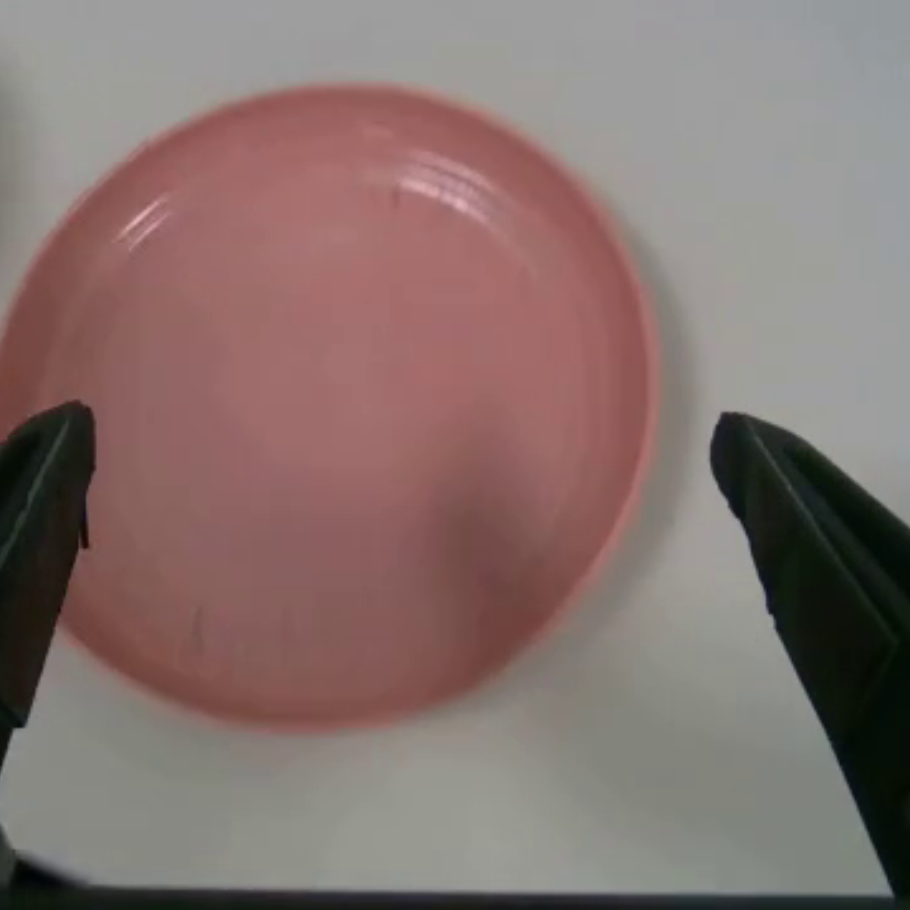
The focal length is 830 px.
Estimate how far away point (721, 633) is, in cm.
21.1
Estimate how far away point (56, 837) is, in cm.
22.1
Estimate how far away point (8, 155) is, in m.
0.297
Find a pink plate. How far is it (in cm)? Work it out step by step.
Location: (329, 400)
Edge pixels: (209, 114), (454, 697)
Apparent size = √((454 - 209)² + (697 - 114)²) = 632 px
Real size ≈ 18.9 cm
Distance = focal length · real size / apparent size = 830 · 18.9 / 632 = 24.8 cm
